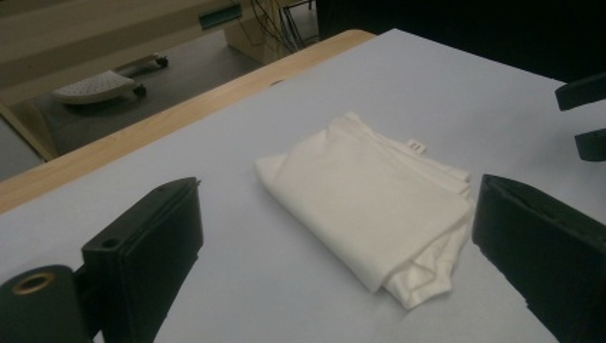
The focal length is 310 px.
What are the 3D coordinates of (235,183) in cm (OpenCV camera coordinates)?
(-7.3, 1.3, 33.0)

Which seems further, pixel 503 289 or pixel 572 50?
pixel 572 50

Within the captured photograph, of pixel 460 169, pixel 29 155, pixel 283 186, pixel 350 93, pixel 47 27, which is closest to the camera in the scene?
pixel 283 186

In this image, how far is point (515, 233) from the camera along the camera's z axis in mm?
76

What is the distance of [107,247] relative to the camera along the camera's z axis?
61 mm

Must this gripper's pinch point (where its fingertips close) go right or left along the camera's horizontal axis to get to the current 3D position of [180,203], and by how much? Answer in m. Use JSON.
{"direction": "left", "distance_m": 0.041}

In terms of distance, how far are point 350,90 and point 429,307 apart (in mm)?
303

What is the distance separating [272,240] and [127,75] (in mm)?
1961

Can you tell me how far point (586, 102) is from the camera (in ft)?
0.96

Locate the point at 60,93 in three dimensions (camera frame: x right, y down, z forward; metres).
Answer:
(-1.213, -0.391, 1.538)

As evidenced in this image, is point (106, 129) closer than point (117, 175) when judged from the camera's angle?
No

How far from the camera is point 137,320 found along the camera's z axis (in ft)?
0.20

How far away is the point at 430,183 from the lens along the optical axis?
10.95 inches

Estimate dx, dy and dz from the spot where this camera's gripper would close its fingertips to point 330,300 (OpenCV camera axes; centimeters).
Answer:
(1.1, 9.1, 12.2)

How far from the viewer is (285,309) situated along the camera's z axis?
0.23 metres

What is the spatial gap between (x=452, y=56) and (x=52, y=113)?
1912 millimetres

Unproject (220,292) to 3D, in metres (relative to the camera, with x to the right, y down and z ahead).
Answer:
(-0.066, 0.096, 0.247)

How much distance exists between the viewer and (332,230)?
0.823 ft

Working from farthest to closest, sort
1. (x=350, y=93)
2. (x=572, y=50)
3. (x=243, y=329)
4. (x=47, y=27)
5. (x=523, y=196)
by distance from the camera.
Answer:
(x=47, y=27)
(x=572, y=50)
(x=350, y=93)
(x=243, y=329)
(x=523, y=196)

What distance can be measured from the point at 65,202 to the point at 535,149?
50.6cm

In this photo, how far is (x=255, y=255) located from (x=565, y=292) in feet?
0.76

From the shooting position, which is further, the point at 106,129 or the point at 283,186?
the point at 106,129

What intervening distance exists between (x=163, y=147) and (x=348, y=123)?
0.742 ft

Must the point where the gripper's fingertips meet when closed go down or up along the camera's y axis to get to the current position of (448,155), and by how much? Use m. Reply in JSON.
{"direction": "up", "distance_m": 0.026}

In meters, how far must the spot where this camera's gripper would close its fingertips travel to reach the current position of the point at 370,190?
0.17

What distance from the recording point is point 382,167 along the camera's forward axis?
0.29m

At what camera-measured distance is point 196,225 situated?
8.9 centimetres
